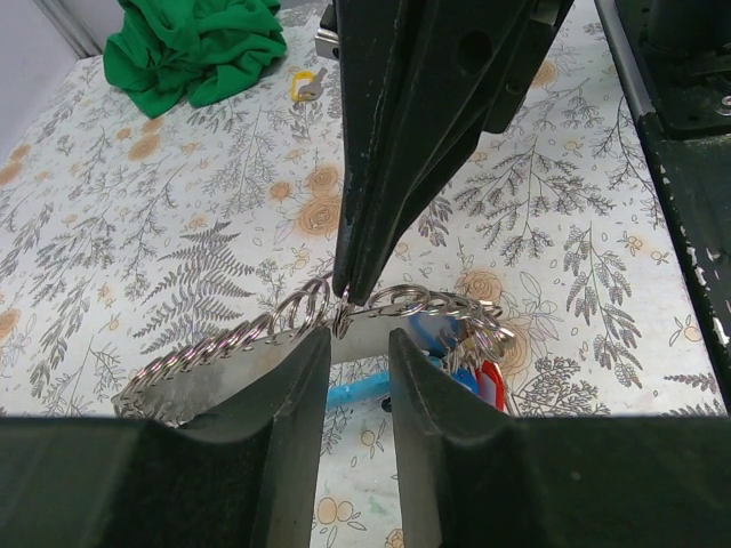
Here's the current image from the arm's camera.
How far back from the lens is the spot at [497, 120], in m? It's 0.160 meters away.
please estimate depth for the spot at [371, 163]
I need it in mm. About 122 millimeters from the camera.
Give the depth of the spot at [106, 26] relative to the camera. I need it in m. About 0.693 meters from the camera.
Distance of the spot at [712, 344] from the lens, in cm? About 23.0 centimeters.
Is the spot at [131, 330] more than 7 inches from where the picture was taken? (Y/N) Y
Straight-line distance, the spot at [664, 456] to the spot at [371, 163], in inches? Best guess: 4.0 inches.
